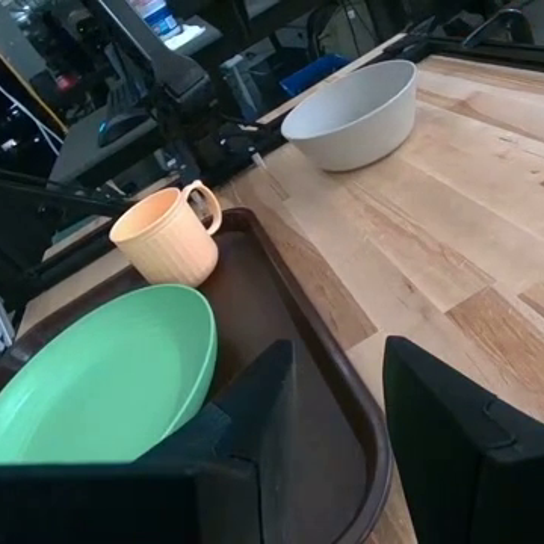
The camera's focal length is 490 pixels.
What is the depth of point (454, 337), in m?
0.33
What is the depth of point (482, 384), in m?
0.29
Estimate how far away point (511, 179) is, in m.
0.43
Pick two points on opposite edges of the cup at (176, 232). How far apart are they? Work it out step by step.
Physical size ≈ 11.1 cm
Edges: (146, 198), (211, 271)
Apparent size = √((211 - 146)² + (271 - 198)²) = 98 px
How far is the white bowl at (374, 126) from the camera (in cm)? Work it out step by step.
Physical size ≈ 13.8 cm
Edges: (300, 149), (415, 91)
Apparent size = √((415 - 300)² + (149 - 91)²) = 129 px
Depth = focal length · physical size / apparent size = 490 · 13.8 / 129 = 52.4 cm
